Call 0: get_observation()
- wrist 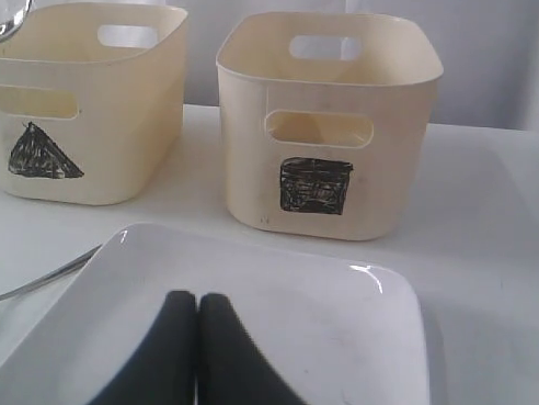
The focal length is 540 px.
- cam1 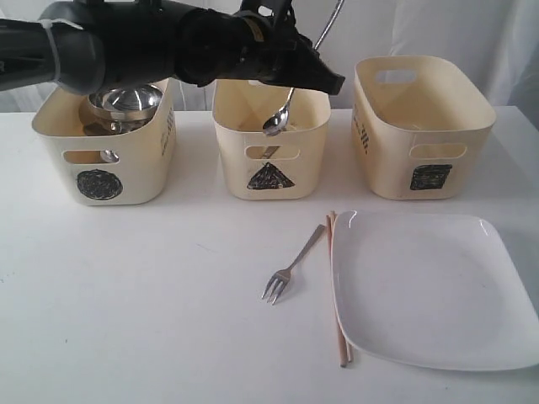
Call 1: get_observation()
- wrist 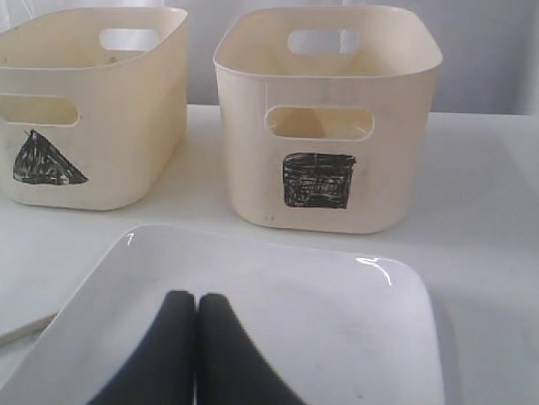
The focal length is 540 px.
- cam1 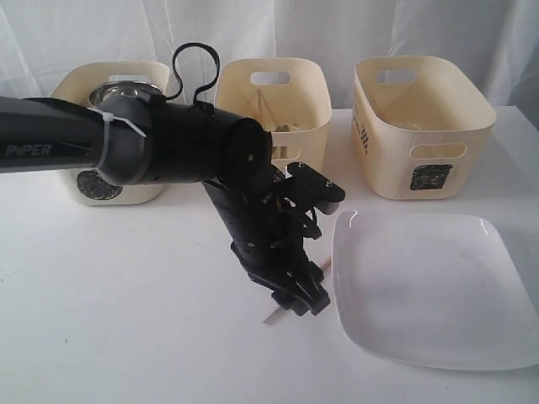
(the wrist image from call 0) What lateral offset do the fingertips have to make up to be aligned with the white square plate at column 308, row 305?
Right 8.1 centimetres.
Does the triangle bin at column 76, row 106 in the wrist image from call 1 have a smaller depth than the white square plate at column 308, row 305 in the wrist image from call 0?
No.
